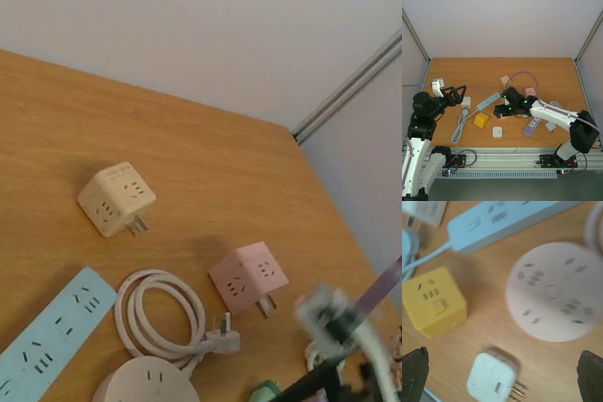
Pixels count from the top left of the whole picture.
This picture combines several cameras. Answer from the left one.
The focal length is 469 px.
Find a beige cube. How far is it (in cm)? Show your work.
Pixel: (116, 201)
Edges: (95, 173), (140, 230)
Span in the image = sqrt((140 - 95)^2 + (230 - 173)^2) = 73 px
Physical span: about 8.2 cm
Distance from the camera = focal length * physical span / span in the image = 469 * 8.2 / 73 = 52.7 cm
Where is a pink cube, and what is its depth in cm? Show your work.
Pixel: (250, 278)
Edges: (220, 293), (276, 260)
Span in the image = sqrt((276 - 220)^2 + (293 - 260)^2) = 65 px
Physical span: about 7.9 cm
Distance from the camera = focal length * physical span / span in the image = 469 * 7.9 / 65 = 57.0 cm
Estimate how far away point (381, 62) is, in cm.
92.1
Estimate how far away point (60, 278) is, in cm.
45.1
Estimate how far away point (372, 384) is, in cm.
28.5
